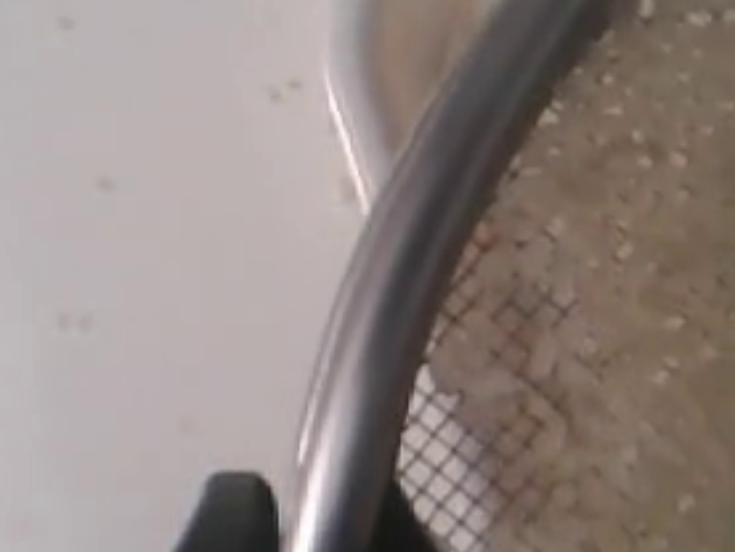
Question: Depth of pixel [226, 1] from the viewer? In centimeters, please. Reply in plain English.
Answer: Its depth is about 21.4 centimeters.

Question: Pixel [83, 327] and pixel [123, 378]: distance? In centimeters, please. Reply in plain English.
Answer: About 1.0 centimeters.

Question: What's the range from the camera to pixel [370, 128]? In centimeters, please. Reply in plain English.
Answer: Looks like 21.2 centimeters.

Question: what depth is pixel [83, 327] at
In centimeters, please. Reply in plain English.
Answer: 21.1 centimeters or so.

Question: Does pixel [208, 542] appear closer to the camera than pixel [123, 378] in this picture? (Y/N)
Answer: Y

